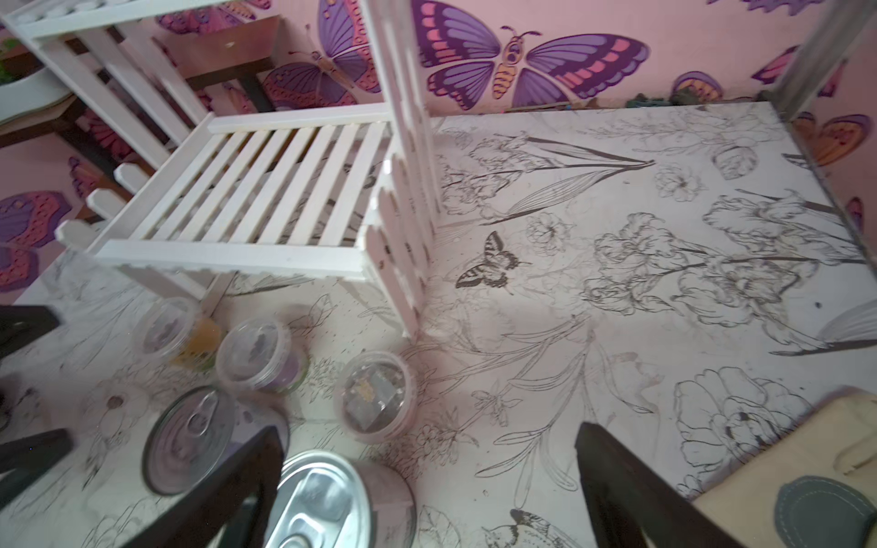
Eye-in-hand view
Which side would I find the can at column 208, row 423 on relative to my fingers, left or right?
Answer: Left
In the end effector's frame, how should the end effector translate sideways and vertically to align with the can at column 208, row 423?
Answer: 18.1 cm to the left / 12.7 cm down
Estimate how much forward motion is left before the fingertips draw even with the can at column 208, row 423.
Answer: 10.6 cm
